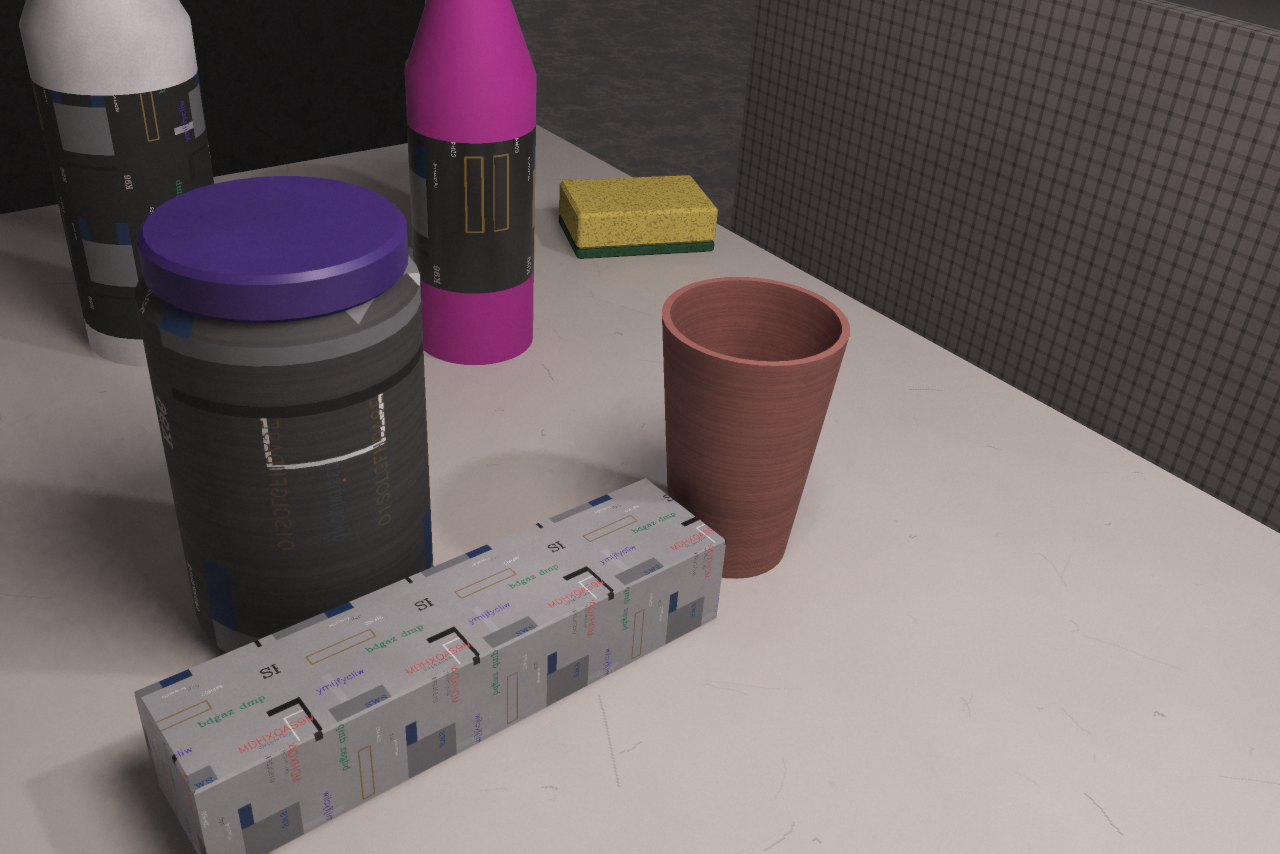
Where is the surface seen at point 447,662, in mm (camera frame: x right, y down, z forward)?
(-59, 72, 361)

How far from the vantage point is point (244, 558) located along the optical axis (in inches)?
14.72

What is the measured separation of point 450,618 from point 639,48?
145.54 inches

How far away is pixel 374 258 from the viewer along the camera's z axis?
13.45 inches

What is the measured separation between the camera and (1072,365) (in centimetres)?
84.8

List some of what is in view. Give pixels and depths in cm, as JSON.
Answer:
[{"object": "cup", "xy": [747, 407], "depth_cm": 40.9}, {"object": "box", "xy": [423, 668], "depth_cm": 35.8}]

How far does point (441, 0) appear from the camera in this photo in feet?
1.664

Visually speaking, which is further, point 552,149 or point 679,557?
point 552,149

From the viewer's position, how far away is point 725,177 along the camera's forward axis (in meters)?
2.906

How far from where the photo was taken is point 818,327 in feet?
1.459

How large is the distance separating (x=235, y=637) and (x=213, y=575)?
25 mm

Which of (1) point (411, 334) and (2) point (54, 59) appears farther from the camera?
(2) point (54, 59)

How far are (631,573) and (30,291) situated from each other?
0.410 metres

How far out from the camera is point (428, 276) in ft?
1.867

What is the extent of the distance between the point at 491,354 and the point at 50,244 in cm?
28.6

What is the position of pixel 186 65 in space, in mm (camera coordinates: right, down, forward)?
(-200, -160, 518)

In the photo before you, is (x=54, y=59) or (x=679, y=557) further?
(x=54, y=59)

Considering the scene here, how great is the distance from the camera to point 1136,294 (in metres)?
0.790
